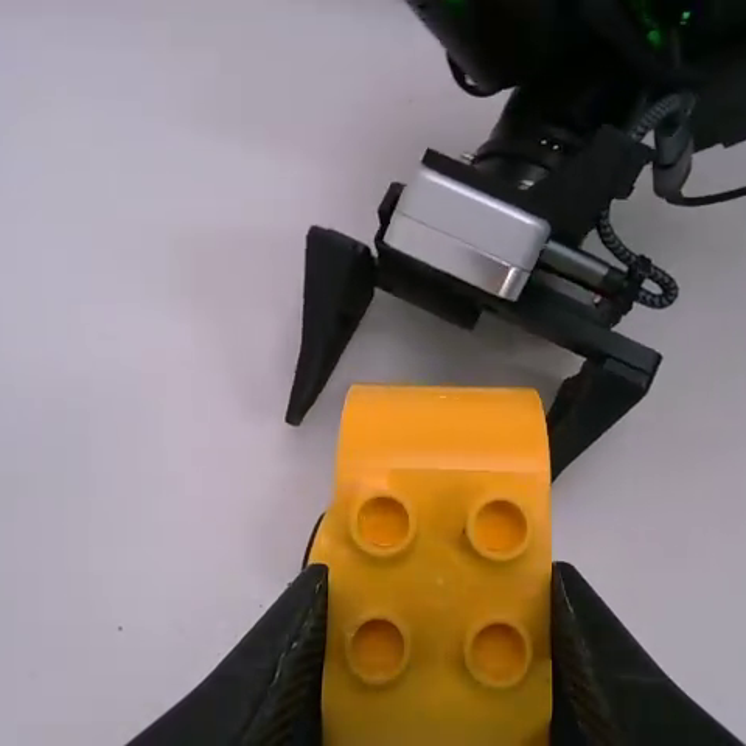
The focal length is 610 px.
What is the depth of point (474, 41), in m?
0.210
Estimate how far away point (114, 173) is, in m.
0.328
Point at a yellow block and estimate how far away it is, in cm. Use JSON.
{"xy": [434, 535], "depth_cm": 8.8}
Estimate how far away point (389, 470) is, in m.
0.091
